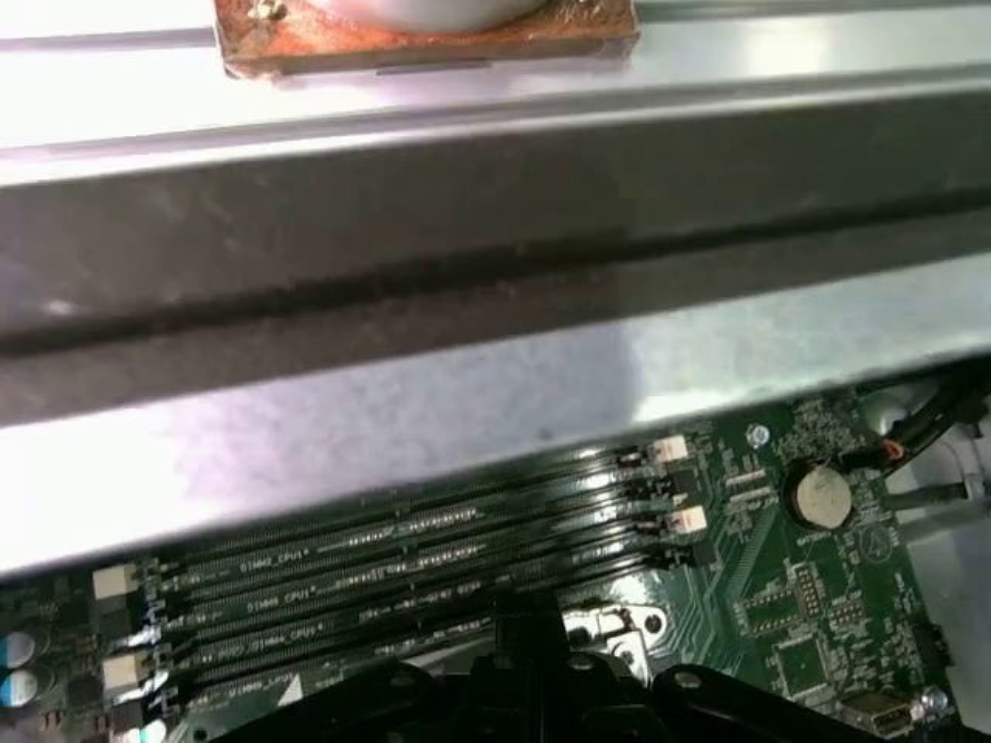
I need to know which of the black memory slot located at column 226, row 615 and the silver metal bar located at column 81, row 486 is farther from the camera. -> the black memory slot
